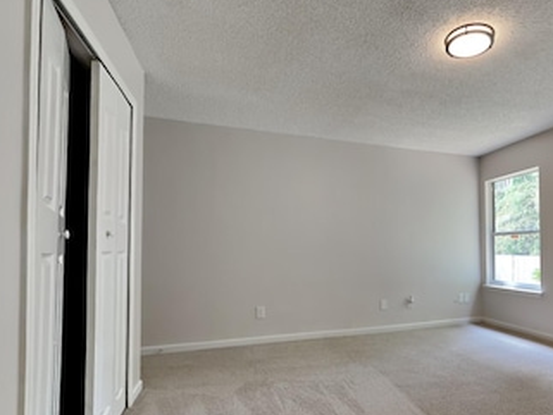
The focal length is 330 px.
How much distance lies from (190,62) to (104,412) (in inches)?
85.5

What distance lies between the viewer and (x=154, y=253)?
350 cm

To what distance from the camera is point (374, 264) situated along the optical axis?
12.3 feet

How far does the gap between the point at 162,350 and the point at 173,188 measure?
1.54 m

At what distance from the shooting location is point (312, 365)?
266 cm

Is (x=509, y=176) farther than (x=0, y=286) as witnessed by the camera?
Yes

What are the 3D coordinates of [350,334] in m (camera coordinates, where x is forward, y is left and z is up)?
(3.52, -0.88, -1.45)

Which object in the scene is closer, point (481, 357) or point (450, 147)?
point (481, 357)

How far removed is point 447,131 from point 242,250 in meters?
2.51

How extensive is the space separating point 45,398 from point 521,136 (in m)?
4.31

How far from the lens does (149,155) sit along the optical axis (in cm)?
360

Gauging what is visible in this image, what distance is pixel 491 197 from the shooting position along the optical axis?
152 inches

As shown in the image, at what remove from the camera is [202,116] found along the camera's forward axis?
139 inches

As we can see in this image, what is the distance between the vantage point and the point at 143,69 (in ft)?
9.20

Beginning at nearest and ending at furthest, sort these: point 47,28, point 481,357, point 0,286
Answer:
1. point 0,286
2. point 47,28
3. point 481,357

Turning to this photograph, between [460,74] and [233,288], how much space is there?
2.81 m

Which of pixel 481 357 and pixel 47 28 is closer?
pixel 47 28

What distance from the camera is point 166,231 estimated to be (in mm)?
3530

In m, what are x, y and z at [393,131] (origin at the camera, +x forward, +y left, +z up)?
(3.48, -1.32, 0.80)

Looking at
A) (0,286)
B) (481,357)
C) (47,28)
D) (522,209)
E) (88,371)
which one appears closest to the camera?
(0,286)

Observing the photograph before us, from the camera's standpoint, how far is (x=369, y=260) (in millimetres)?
3743

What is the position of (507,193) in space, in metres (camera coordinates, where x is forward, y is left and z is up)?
(3.65, -2.95, 0.18)

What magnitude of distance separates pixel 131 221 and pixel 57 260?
875 mm
